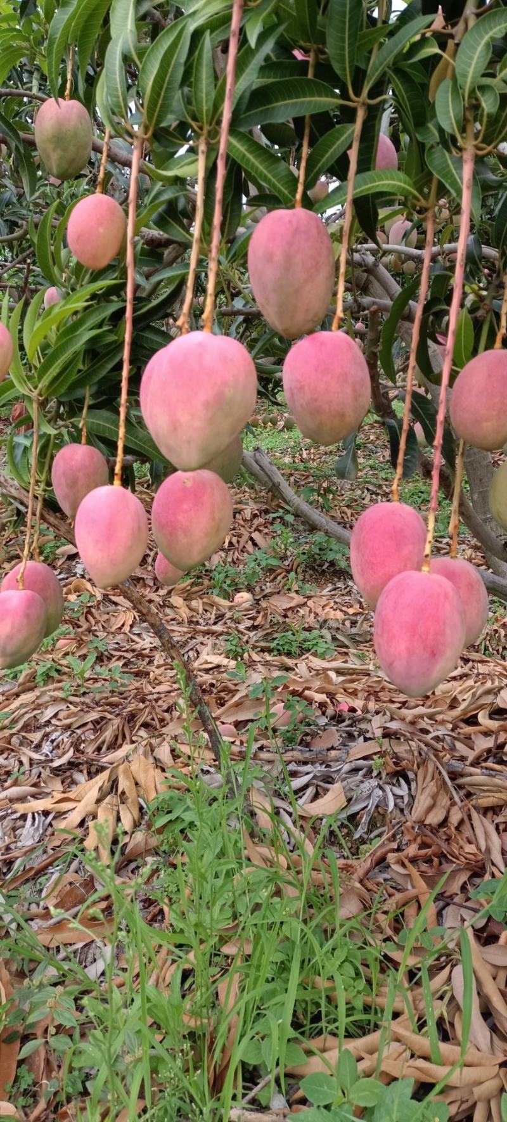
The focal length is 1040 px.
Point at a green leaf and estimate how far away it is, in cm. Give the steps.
Location: (164, 72)
Opposite edges: (151, 129), (177, 19)
Size in pixels = √((177 − 151)² + (129 − 19)²) = 113 px
Actual size ≈ 11.0 cm
Depth = focal length × actual size ÷ size in pixels = 1040 × 11.0 ÷ 113 = 101.2 cm
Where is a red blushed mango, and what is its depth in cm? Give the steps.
Location: (198, 397)
Opposite edges: (175, 466), (219, 336)
Size in pixels = √((219 − 175)² + (466 − 336)²) = 137 px
Actual size ≈ 11.9 cm
Depth = focal length × actual size ÷ size in pixels = 1040 × 11.9 ÷ 137 = 90.3 cm
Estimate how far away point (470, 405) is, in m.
1.044
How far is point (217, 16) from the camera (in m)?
1.020
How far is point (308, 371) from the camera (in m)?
1.013
